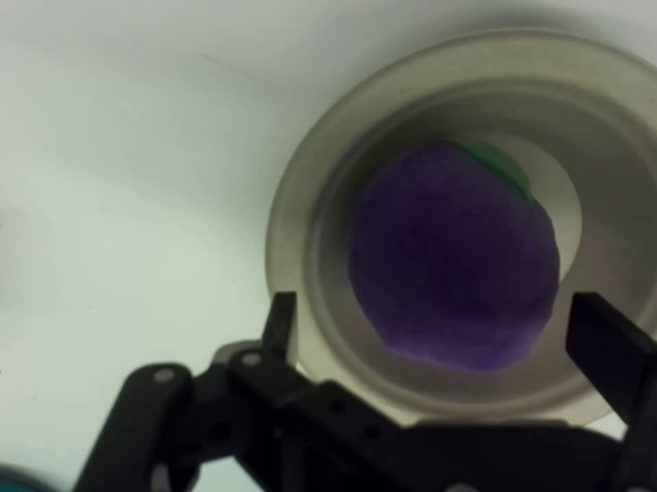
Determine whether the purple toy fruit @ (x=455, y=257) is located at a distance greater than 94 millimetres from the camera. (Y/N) Y
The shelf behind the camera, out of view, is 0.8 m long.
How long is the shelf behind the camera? The shelf behind the camera is 0.8 m long.
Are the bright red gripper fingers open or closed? They're open, but black, not red.
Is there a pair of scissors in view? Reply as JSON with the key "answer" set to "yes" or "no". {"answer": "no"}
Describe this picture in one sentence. A soft-looking purple object with a green part sits in a greyish-beige bowl on a white surface, with a gripper at the bottom edge.
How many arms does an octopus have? Eight arms
